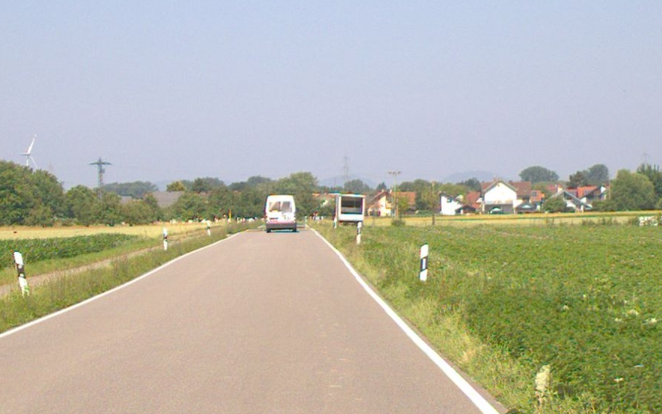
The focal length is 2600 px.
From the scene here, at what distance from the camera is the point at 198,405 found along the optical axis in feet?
66.8

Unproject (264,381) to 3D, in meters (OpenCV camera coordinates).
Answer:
(-0.60, 1.55, 23.36)

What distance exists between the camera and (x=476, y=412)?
20029 millimetres

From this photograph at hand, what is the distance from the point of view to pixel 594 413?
1799 cm

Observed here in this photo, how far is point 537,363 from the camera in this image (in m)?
23.9

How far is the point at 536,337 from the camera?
25335mm

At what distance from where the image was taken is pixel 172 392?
22104 millimetres

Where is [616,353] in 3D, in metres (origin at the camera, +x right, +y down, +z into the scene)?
(2.24, 1.15, 20.39)

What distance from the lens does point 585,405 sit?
18.6 meters

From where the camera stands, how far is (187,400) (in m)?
20.9

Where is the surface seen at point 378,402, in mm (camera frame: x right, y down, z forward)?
(387, 1580, 21106)

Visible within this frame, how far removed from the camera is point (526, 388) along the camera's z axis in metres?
21.6
